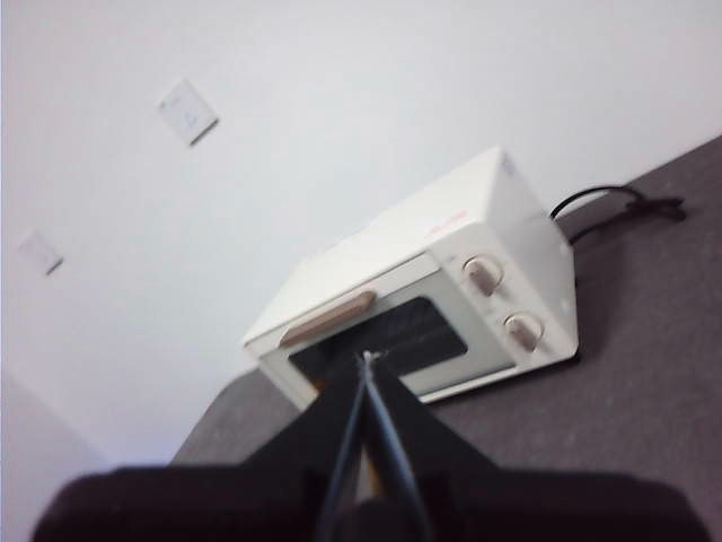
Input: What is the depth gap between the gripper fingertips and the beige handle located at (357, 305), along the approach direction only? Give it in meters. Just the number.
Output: 0.358
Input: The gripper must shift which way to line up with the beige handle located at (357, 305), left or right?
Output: left
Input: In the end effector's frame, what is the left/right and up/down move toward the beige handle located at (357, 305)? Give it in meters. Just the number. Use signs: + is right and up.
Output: [-0.013, -0.151]
